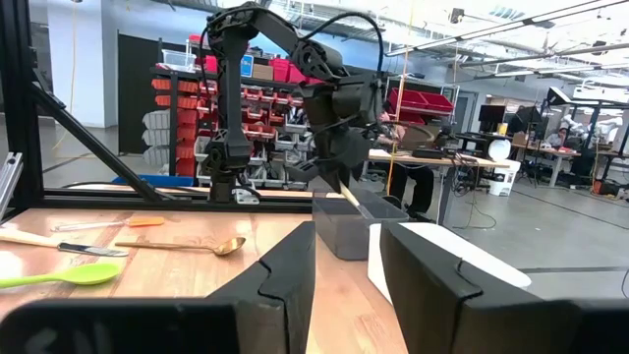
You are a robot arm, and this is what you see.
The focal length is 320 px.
[request] Quick one: pixel 363,42 nearer the lens than pixel 210,336?
[reply] No
[request] Quick one: pixel 2,61 nearer the lens than pixel 87,292?
[reply] No
[request] Quick one: pixel 100,64 nearer the lens than pixel 283,179?
[reply] No
[request] Could you work out the distance between pixel 100,64 and pixel 59,285, in centimeters?
[reply] Close to 525.7cm.
[request] Pixel 59,285 is how far from the camera, in centimeters?
[reply] Approximately 39.6cm.
[request] Find the real distance, not the image one, between pixel 87,292 and pixel 210,336. I need it in centimeters.
[reply] Roughly 46.2cm in a straight line.
